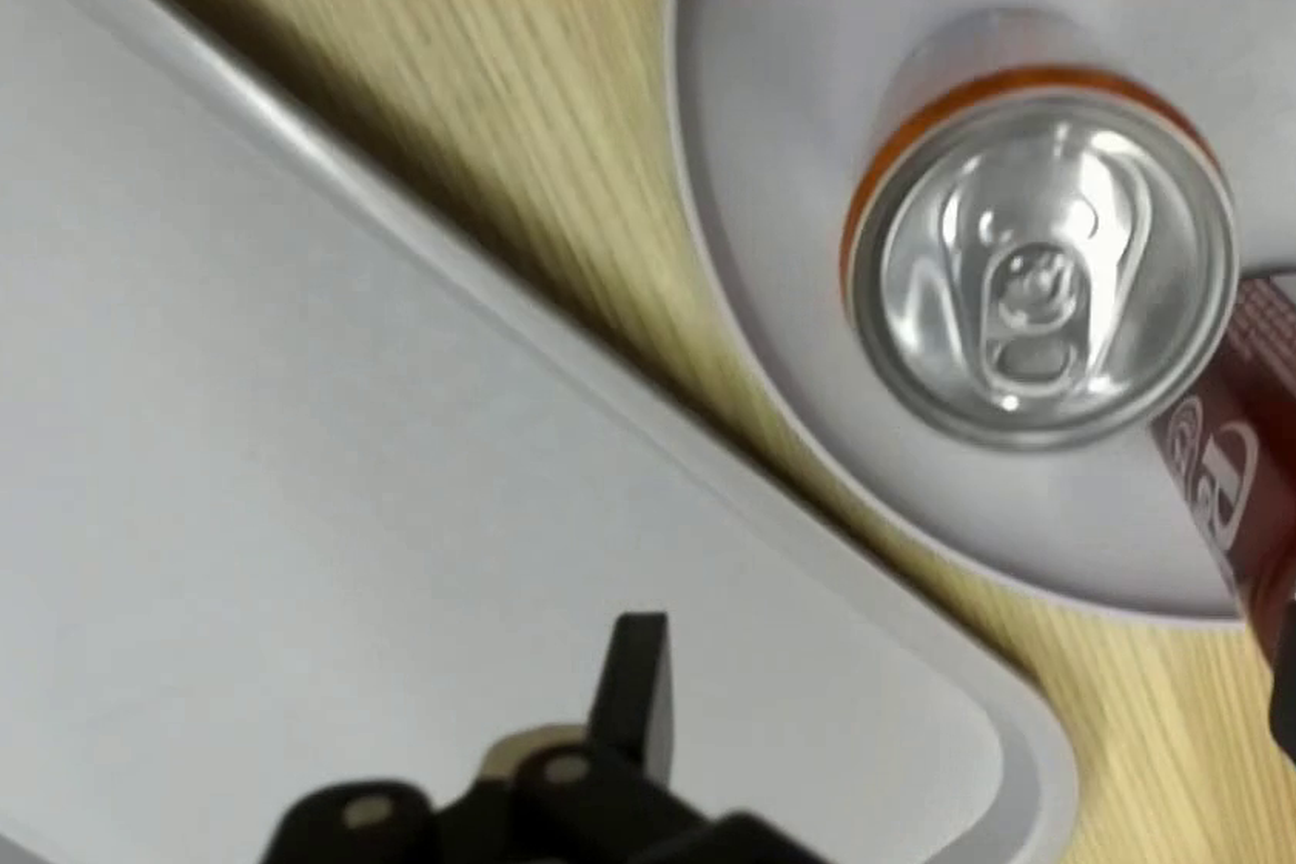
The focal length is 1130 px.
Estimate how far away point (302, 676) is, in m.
0.34
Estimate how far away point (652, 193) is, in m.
0.26
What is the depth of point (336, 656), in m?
0.34
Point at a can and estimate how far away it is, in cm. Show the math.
Position in the image: (1036, 234)
Edge pixels: (980, 444), (1100, 66)
Apparent span = sqrt((1100 - 980)^2 + (444 - 66)^2) = 397 px
Real span: about 5.8 cm
Distance from the camera = focal length * real span / apparent span = 1130 * 5.8 / 397 = 16.5 cm
